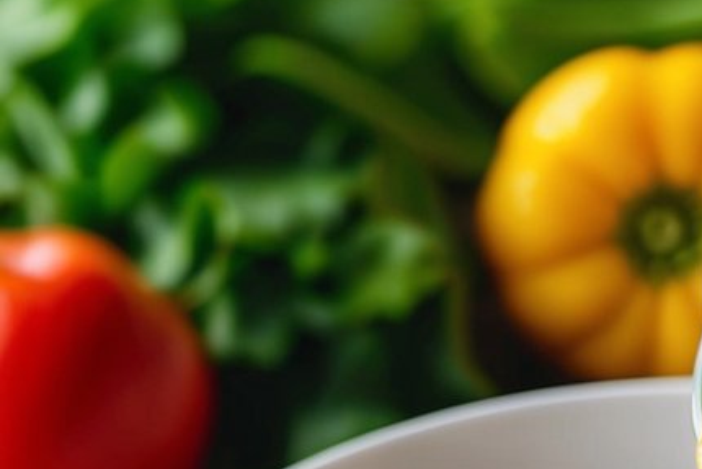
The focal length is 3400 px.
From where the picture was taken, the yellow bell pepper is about 33.1 inches away.
